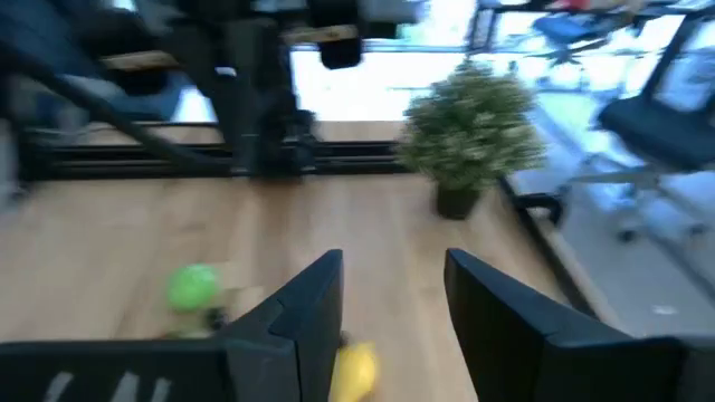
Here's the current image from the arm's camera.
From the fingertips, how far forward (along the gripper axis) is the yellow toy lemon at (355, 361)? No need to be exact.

16 centimetres

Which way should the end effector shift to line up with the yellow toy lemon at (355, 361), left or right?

Left

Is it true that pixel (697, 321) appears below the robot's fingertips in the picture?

Yes

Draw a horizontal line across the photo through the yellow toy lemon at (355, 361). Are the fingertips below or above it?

Above

